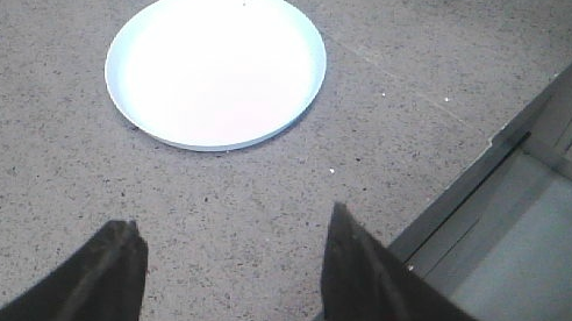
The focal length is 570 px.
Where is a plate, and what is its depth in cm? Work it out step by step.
Location: (214, 69)
Edges: (105, 69), (324, 69)
Span in the image = 324 - 105 = 219 px
Physical span ≈ 18.1 cm
Distance from the camera = focal length × physical span / span in the image = 570 × 18.1 / 219 = 47.1 cm
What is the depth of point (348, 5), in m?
0.538
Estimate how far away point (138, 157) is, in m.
0.438
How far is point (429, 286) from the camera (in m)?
0.092
